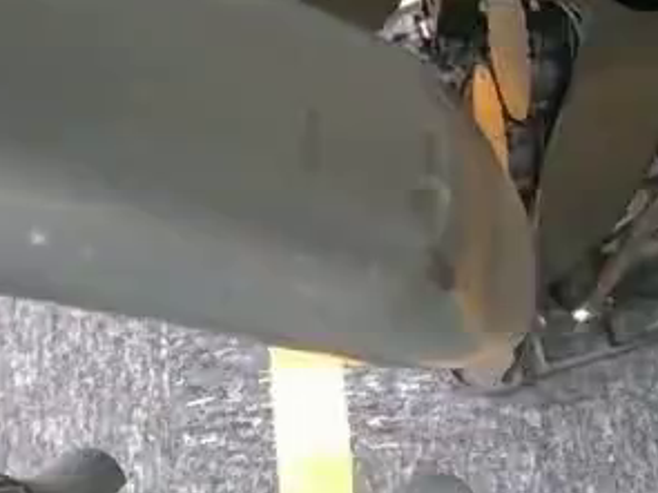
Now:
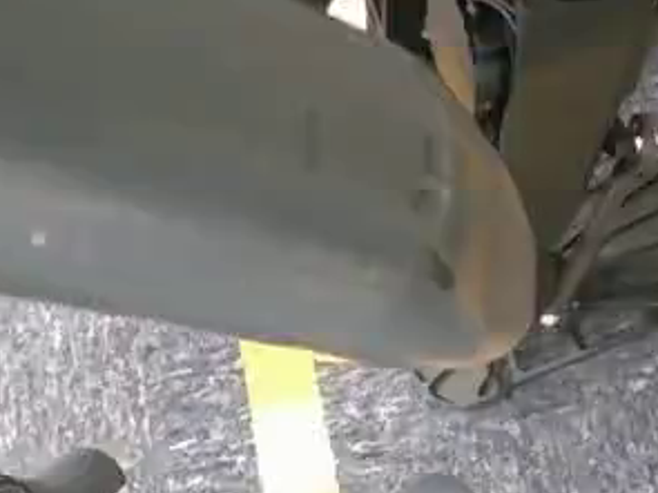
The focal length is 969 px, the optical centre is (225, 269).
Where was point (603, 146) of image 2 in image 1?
out of view
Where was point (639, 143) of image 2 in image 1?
out of view
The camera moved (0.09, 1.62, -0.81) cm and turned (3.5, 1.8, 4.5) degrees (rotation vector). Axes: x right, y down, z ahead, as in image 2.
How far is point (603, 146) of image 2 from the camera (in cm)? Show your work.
Match in image 1: out of view, so can't triangulate
Depth by eye ≈ 42.3 cm
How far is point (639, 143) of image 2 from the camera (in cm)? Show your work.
Match in image 1: out of view, so can't triangulate
Depth by eye ≈ 42.7 cm
